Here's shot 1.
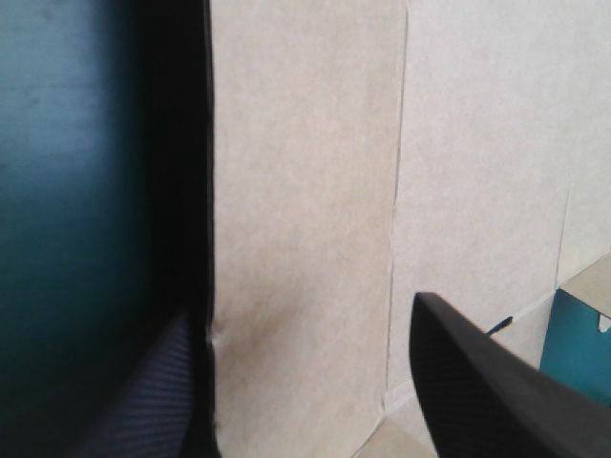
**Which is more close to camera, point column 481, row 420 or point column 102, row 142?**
point column 481, row 420

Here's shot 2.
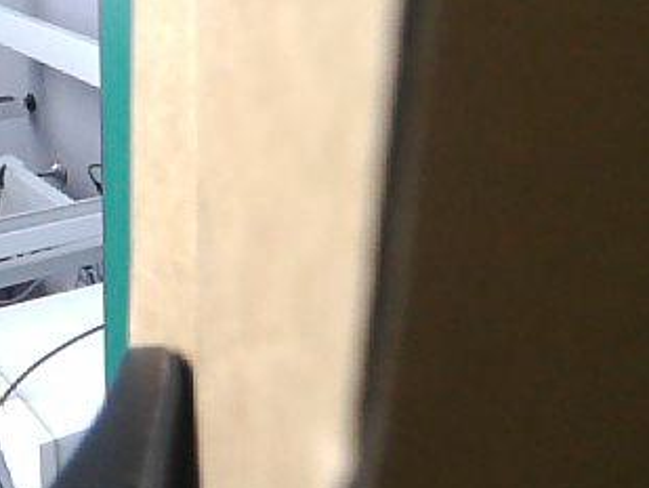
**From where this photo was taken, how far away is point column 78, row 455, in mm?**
92

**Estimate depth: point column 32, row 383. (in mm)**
1470

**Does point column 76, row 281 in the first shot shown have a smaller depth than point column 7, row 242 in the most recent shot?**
Yep

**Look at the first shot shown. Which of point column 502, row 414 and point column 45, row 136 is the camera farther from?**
point column 45, row 136

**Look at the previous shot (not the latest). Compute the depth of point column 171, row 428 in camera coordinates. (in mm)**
97

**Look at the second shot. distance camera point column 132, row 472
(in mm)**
88

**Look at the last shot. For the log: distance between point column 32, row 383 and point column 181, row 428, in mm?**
1441

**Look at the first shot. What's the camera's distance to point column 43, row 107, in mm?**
96

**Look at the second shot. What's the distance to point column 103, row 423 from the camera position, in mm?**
97

